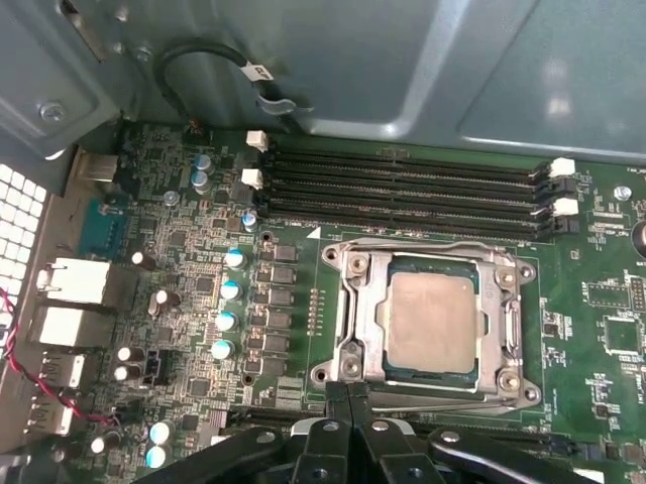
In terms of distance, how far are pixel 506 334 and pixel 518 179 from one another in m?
0.077

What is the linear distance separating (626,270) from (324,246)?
0.486ft

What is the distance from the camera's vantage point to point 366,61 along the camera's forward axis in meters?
0.161

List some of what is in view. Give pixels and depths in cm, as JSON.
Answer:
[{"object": "cpu cover", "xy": [505, 333], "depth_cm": 17.9}]

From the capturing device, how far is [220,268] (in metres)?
0.190

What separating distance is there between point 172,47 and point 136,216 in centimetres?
8.2

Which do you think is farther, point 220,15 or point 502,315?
point 502,315

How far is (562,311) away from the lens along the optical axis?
0.617 ft

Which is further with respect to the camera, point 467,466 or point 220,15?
point 220,15

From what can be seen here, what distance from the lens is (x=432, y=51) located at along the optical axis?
0.493ft

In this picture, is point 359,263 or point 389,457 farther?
point 359,263

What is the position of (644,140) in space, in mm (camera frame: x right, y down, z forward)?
(155, -51, 190)

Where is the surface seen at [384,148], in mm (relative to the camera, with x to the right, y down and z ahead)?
(33, -51, 207)

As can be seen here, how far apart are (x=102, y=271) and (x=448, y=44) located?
15.9cm

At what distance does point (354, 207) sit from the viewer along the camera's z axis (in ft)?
0.652

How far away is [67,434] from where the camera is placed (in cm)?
15.7

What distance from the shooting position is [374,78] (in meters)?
0.170

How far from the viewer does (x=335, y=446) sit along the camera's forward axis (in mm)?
101
